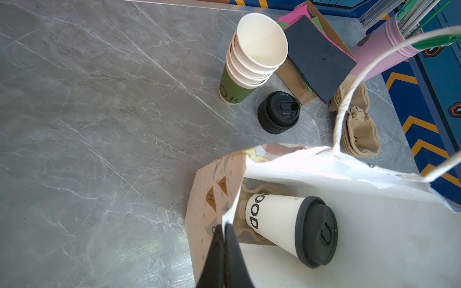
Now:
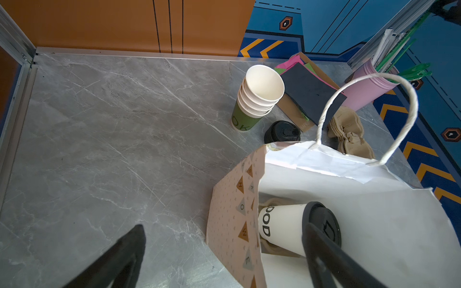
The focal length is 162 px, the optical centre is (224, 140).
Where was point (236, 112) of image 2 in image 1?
[225, 80]
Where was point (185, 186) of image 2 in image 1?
[163, 171]
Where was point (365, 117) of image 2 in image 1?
[371, 88]
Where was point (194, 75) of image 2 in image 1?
[172, 27]
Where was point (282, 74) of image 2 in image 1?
[285, 30]
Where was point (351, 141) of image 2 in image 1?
[355, 117]
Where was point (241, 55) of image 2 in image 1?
[234, 2]
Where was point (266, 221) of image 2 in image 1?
[255, 213]
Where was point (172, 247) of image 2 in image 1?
[150, 239]
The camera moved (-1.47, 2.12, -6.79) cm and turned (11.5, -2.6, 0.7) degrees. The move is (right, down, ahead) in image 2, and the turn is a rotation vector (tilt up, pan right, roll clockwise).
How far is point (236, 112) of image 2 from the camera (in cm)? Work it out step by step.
In image 1: (225, 80)
Lens distortion: small
Without the rotation = (225, 80) rotated by (-11.5, 2.6, -0.7) degrees = (232, 115)
Parallax in x = 232 − 236 = -4 px, too small to triangulate
Depth by eye ≈ 40.6 cm
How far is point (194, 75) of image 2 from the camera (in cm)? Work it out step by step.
In image 1: (172, 27)
Lens distortion: small, but non-square pixels can throw off triangulation
Depth by eye ≈ 50.6 cm
